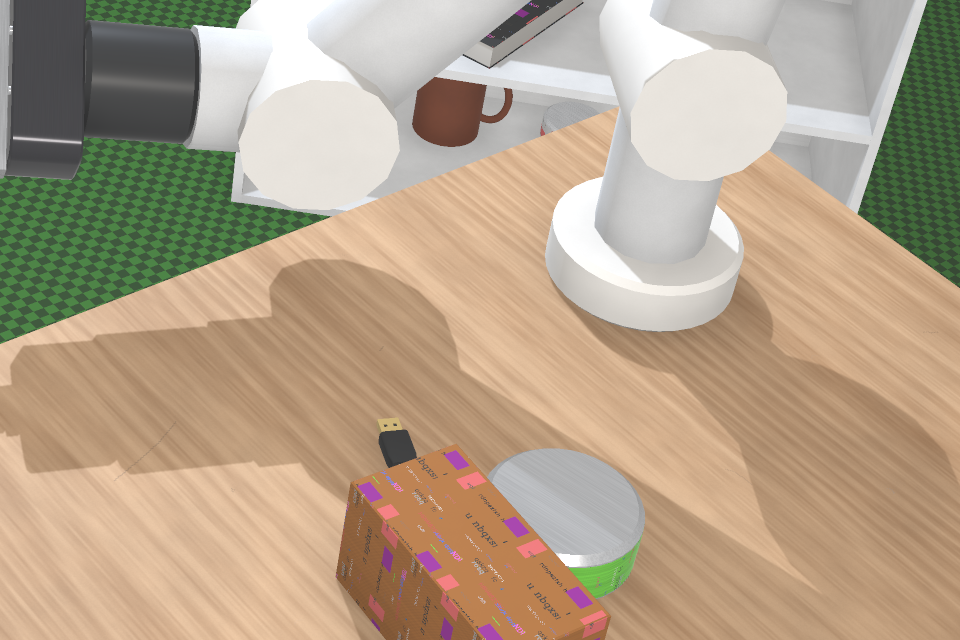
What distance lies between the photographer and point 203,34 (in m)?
1.200

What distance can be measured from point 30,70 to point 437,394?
0.282 m

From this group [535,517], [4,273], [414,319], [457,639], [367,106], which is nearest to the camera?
[457,639]

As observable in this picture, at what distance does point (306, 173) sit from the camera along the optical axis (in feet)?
3.982

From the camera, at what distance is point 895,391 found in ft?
4.211

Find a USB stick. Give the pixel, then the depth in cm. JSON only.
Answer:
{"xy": [394, 442], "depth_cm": 117.1}

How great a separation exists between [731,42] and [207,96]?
0.285 m

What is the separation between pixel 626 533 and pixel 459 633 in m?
0.133

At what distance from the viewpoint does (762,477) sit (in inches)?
47.56

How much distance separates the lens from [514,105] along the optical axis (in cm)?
297.7

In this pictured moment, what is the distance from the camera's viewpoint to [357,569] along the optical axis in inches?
42.45

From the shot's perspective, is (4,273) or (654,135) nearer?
(654,135)

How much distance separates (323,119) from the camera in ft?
3.909

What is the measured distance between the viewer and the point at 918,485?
4.012 feet

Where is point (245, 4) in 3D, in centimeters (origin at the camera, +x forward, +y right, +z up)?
(309.2, -33.1, 44.5)

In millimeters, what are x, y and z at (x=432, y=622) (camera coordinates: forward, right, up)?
(1029, -22, -142)

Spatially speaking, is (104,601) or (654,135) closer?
(104,601)

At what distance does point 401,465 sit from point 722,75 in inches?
11.33
